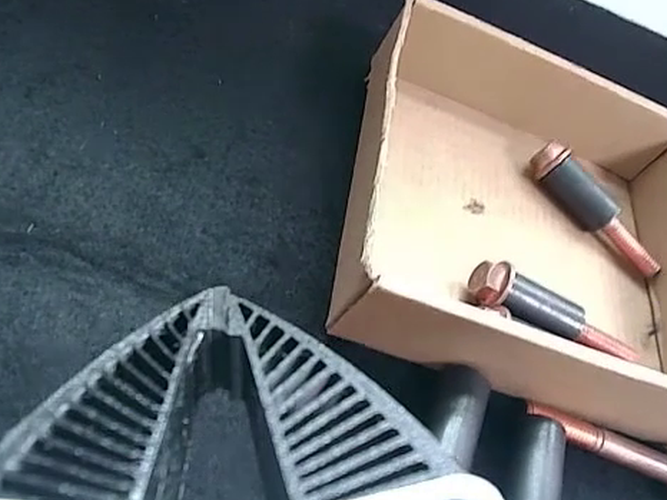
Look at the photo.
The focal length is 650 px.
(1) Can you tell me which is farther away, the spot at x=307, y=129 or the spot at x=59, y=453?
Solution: spot at x=307, y=129
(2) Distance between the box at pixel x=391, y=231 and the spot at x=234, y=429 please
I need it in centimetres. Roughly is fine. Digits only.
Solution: 10
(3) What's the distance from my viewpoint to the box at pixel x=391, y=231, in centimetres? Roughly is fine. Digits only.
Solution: 26
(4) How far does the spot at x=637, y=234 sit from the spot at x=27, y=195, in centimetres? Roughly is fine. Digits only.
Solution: 27
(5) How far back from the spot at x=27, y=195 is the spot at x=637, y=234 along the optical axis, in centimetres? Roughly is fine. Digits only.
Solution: 12
